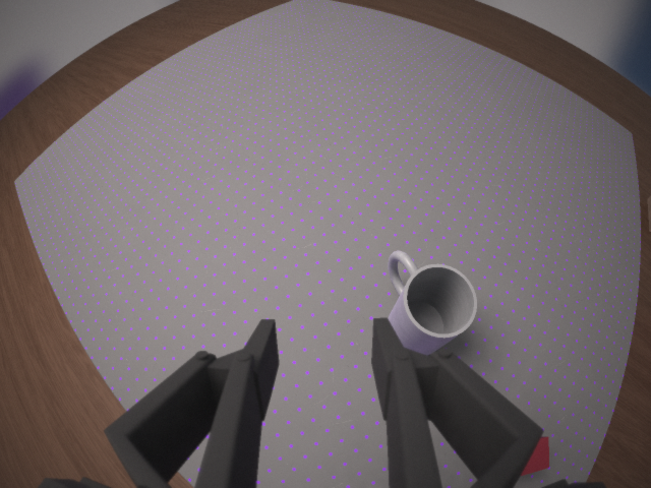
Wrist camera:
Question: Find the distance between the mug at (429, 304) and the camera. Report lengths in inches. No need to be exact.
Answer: 13

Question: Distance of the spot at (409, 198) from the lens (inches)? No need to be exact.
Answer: 16

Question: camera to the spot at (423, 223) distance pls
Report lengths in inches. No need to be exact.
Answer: 15

